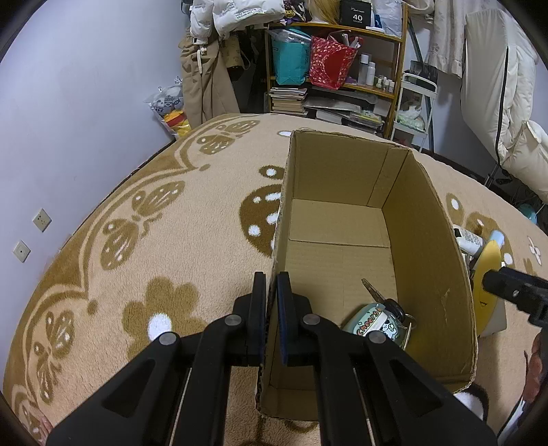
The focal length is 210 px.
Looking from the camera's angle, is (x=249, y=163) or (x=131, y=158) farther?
(x=131, y=158)

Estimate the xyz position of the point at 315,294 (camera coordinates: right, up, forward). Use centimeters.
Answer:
(4.6, -7.3, 20.9)

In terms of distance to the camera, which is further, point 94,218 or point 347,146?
point 94,218

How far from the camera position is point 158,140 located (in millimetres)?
1076

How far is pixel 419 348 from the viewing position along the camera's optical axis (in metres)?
0.131

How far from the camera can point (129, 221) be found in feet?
0.964

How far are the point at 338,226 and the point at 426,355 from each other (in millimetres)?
186

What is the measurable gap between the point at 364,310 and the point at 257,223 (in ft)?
0.536

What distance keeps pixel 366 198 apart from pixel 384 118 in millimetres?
984

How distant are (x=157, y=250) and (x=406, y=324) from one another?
30.8 cm

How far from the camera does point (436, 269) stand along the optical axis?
140mm

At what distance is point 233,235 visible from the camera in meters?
0.259

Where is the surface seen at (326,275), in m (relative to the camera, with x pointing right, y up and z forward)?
(0.060, -0.056, 0.221)

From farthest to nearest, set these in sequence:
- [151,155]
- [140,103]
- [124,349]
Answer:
[151,155] > [140,103] > [124,349]

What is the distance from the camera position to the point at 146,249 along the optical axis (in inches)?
9.93

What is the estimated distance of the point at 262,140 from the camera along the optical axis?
416 mm

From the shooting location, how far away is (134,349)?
16.4 centimetres

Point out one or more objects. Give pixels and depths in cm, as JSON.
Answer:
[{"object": "cardboard box", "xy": [427, 240], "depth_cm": 16.1}, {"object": "rug", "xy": [136, 240], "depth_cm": 26.4}]
